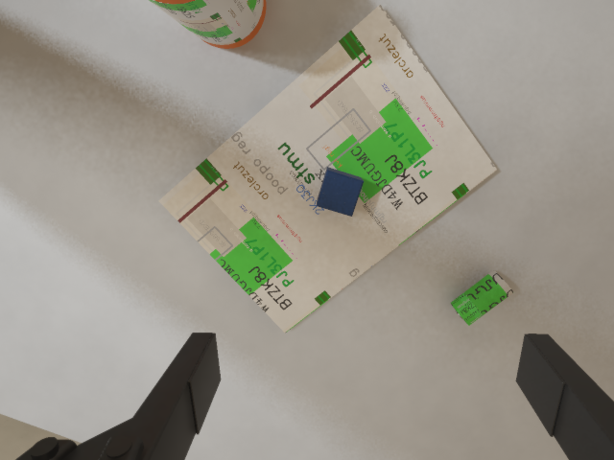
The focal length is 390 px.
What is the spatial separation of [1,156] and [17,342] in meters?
0.177

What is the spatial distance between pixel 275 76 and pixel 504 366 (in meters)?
0.351

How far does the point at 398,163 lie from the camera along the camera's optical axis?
1.067 feet

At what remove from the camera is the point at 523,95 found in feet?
1.040

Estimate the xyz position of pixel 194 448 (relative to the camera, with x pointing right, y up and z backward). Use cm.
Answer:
(-11.7, -22.9, -41.7)

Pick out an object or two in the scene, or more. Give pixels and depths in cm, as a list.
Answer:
- book (287, 158): 32.9 cm
- cube (340, 192): 30.3 cm
- battery (482, 297): 33.7 cm

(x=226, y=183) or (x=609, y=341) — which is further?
(x=609, y=341)

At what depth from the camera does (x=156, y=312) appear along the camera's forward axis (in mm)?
380

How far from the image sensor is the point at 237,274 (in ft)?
1.168

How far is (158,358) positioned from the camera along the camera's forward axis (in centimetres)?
39.3

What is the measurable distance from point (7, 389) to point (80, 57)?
328 millimetres

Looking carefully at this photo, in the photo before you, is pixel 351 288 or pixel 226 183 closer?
pixel 226 183

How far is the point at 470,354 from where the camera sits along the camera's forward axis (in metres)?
0.378

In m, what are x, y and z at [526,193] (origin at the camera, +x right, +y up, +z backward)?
(0.197, 0.033, -0.337)

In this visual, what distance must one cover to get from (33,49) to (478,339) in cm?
46.5

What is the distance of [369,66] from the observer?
0.308 meters

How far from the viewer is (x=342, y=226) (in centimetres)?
34.1
